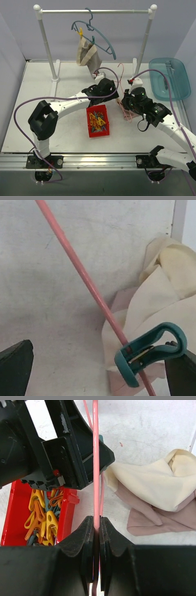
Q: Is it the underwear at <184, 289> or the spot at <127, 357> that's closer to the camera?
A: The spot at <127, 357>.
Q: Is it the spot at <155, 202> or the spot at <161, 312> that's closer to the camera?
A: The spot at <161, 312>.
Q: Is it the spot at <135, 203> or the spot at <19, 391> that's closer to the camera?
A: The spot at <19, 391>.
